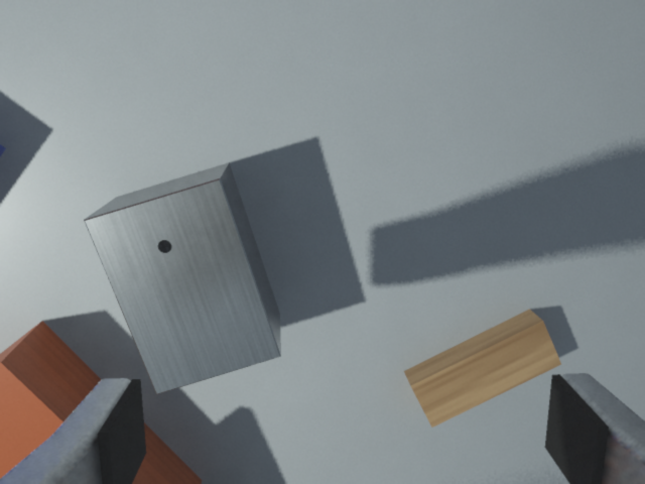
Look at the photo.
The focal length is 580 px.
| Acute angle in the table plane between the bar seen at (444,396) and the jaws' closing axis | 27° |
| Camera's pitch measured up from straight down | 15° |
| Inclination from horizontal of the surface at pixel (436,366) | 89° |
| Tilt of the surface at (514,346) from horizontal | 0° |
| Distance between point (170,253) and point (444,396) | 5 inches |
